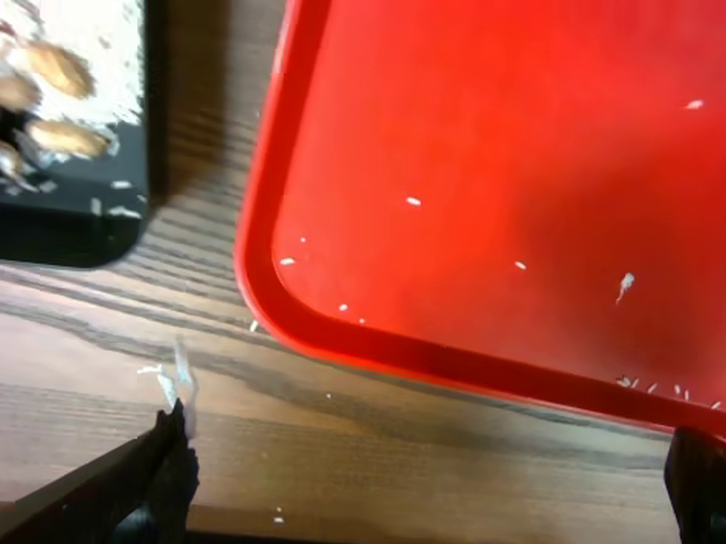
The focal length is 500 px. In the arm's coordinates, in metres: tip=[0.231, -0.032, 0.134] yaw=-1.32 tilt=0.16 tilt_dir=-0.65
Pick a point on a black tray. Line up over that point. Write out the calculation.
Black tray: pixel (49, 229)
Where the gripper would land: (390, 237)
Gap right in the image ≈ -0.142 m
Gap up in the image ≈ 0.011 m
Image right, in the arm's axes = (cos(yaw), sin(yaw)) = (cos(-1.32), sin(-1.32)) = (0.248, -0.969)
Image up, in the arm's axes = (-sin(yaw), cos(yaw)) = (0.969, 0.248)
Move = gap right * image right + gap up * image up = -0.142 * (0.248, -0.969) + 0.011 * (0.969, 0.248) = (-0.025, 0.140) m
New position = tip + move = (0.231, -0.032) + (-0.025, 0.140) = (0.206, 0.108) m
Distance to move = sqrt((-0.025)^2 + 0.140^2) = 0.142 m
Lined up before moving (within 0.02 m)? 0.142 >= 0.02, so no
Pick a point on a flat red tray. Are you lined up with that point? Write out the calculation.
Flat red tray: pixel (583, 183)
Where the gripper would land: (390, 237)
Gap right in the image ≈ 0.092 m
Gap up in the image ≈ 0.024 m
Image right, in the arm's axes = (cos(yaw), sin(yaw)) = (cos(-1.32), sin(-1.32)) = (0.248, -0.969)
Image up, in the arm's axes = (-sin(yaw), cos(yaw)) = (0.969, 0.248)
Move = gap right * image right + gap up * image up = 0.092 * (0.248, -0.969) + 0.024 * (0.969, 0.248) = (0.046, -0.083) m
New position = tip + move = (0.231, -0.032) + (0.046, -0.083) = (0.277, -0.115) m
Distance to move = sqrt(0.046^2 + (-0.083)^2) = 0.095 m
Lined up (within 0.02 m)? 0.095 >= 0.02, so no
